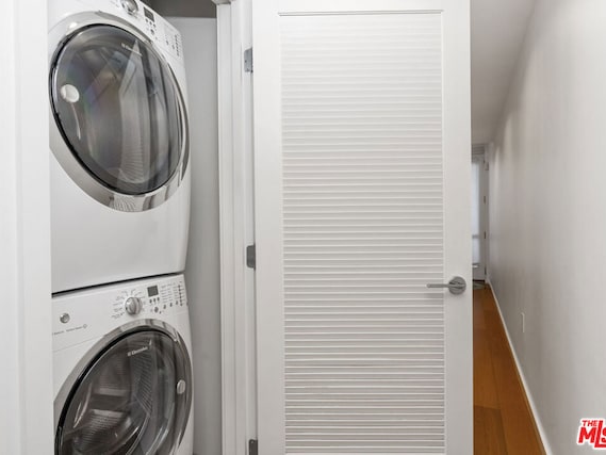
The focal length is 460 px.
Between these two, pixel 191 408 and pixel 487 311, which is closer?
pixel 191 408

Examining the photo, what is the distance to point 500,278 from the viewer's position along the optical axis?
16.5 feet

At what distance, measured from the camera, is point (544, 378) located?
7.50 ft

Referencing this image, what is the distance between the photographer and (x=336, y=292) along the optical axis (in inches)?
69.1

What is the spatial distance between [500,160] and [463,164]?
12.1 ft

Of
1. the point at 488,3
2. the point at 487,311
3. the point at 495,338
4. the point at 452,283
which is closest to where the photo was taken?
the point at 452,283

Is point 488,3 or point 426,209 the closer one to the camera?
point 426,209

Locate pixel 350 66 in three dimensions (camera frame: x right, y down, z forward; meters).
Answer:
(0.18, -0.60, 1.73)

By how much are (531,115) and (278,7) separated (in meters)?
1.74

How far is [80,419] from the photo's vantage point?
3.66 feet

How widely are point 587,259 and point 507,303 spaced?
289 centimetres

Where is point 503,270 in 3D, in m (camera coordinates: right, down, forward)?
(1.95, 0.42, 4.58)

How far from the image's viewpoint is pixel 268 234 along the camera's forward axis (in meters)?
1.75

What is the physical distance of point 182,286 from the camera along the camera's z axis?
1.63 meters

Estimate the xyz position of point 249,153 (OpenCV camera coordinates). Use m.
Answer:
(-0.21, -0.29, 1.80)

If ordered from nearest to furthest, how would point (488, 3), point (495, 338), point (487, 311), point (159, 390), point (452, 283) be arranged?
point (159, 390), point (452, 283), point (488, 3), point (495, 338), point (487, 311)

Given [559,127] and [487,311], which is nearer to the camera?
[559,127]

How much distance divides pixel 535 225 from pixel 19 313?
249 centimetres

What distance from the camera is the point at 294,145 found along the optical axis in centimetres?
174

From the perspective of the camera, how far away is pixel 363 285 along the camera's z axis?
175 centimetres

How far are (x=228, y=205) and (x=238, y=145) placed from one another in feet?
0.77

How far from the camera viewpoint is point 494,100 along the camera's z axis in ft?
14.3

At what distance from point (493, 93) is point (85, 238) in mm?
3852
